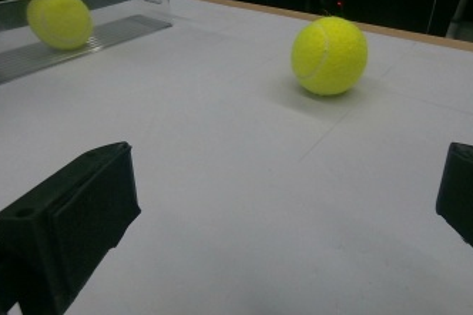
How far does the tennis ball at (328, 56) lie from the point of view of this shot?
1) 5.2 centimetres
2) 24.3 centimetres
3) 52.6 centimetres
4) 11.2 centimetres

2) 24.3 centimetres

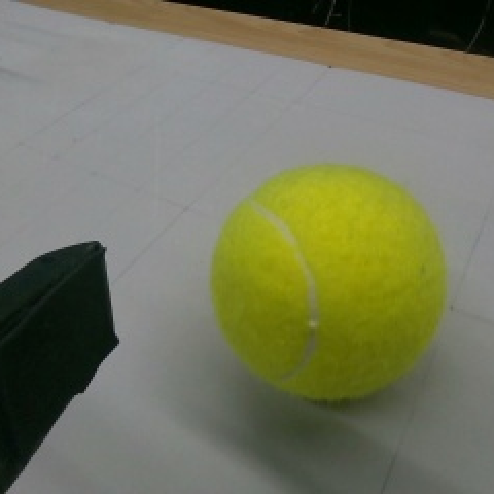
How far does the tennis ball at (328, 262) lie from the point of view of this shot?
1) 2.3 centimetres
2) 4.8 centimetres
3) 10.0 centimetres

3) 10.0 centimetres

